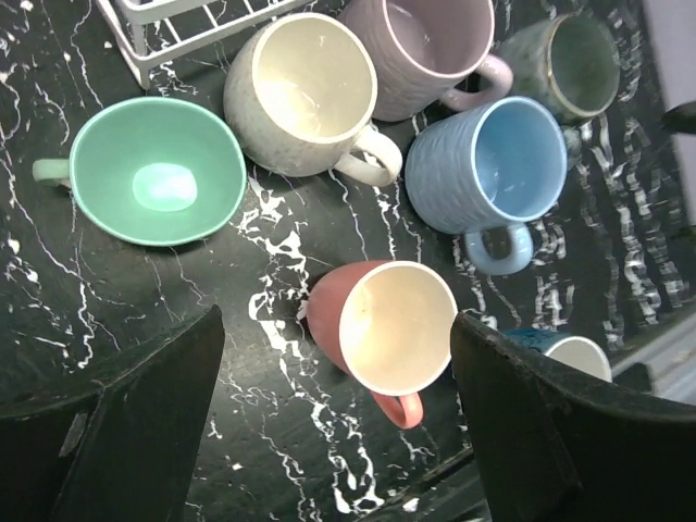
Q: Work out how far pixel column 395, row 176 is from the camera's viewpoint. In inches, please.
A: 11.4
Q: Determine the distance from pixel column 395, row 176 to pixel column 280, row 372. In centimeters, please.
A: 17.3
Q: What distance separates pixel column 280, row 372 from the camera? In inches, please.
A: 13.2
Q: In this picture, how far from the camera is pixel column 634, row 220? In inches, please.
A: 19.1
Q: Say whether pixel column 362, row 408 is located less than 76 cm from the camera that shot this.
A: Yes.
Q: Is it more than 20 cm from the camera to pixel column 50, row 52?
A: Yes.
